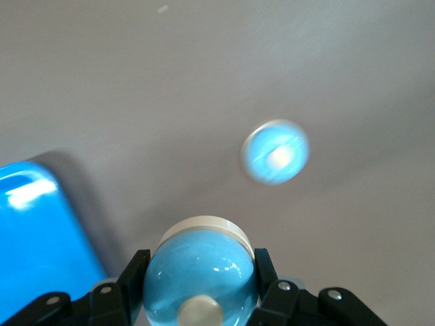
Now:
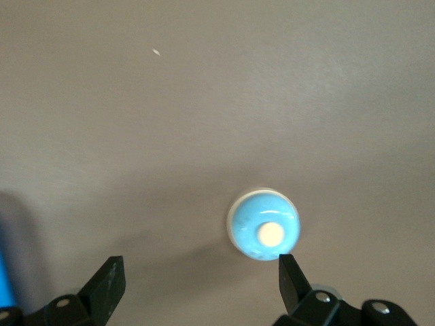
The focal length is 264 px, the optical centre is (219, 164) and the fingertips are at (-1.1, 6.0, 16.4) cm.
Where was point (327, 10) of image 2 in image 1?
out of view
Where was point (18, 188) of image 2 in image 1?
[67, 148]
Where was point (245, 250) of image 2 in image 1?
[257, 175]
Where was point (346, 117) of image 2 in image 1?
[345, 48]
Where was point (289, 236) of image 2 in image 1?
[298, 155]
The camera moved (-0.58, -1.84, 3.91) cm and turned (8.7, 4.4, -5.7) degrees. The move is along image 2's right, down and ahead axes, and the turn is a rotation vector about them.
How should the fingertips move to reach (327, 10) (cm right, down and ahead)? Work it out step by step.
In image 1: out of view, so can't triangulate
Estimated depth: about 24.0 cm
Right of the camera: about 10.0 cm
Down from the camera: about -14.2 cm
From the fingertips = (right, down, depth) - fingertips = (10.0, -14.2, 24.0) - (-1.1, 6.0, 16.4) = (11.1, -20.2, 7.6) cm
Between the fingers? no
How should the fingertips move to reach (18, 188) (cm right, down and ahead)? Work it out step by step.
In image 1: (67, 148)
Lens distortion: small
With the camera's turn undone = (67, 148) rotated by (-8.7, -4.4, 5.7) degrees = (40, 172)
Shift in x = 40 - 18 = 22 px
Pixels from centre = 40 - 219 = -179 px
Depth = (focal length * move right - pixels from centre * move ahead) / shift = (264 * (-0.58) - (-179) * 3.91) / 22 = (-153.12 - (-699.89)) / 22 = 546.77 / 22 = 24.9 cm
Right of the camera: about -19.2 cm
Down from the camera: about 2.3 cm
From the fingertips = (right, down, depth) - fingertips = (-19.2, 2.3, 24.9) - (-1.1, 6.0, 16.4) = (-18.1, -3.7, 8.5) cm
Between the fingers? no
